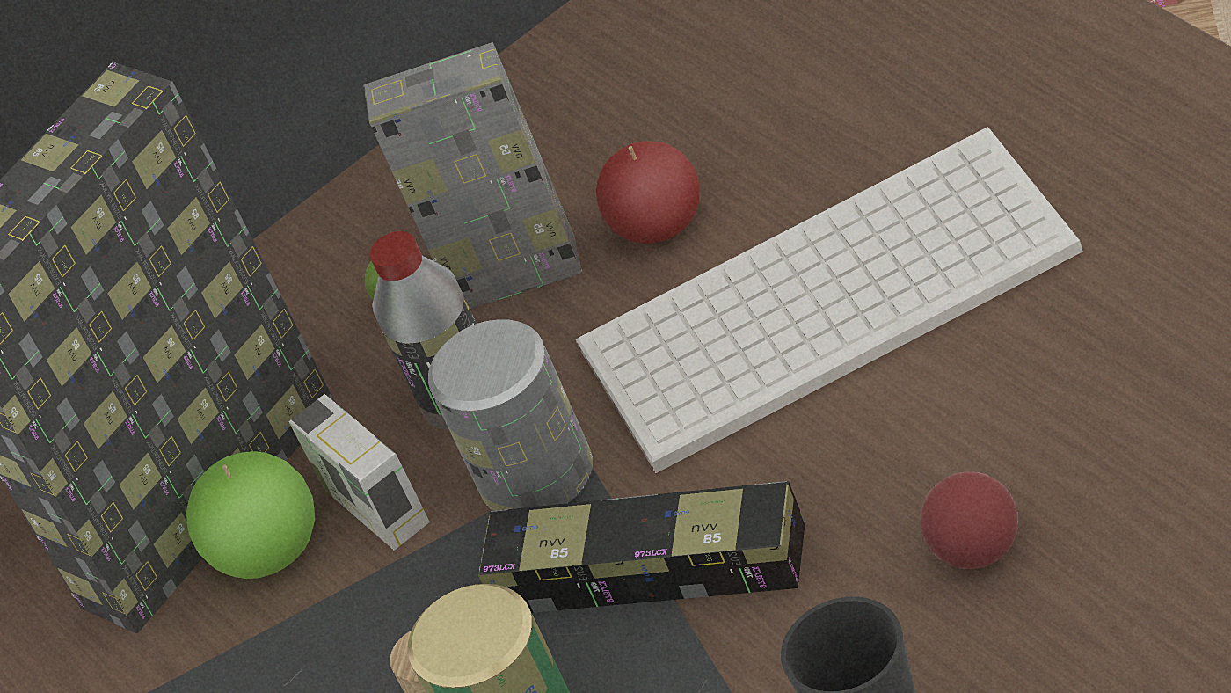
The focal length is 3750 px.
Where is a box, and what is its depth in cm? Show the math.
Position in the image: (360, 471)
Edge pixels: (296, 416), (423, 526)
Apparent size = √((423 - 296)² + (526 - 416)²) = 168 px
Physical size ≈ 10.5 cm
Distance = focal length × physical size / apparent size = 3750 × 10.5 / 168 = 234.4 cm
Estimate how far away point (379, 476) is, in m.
2.30
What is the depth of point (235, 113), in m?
2.67
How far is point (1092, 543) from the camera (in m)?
2.18
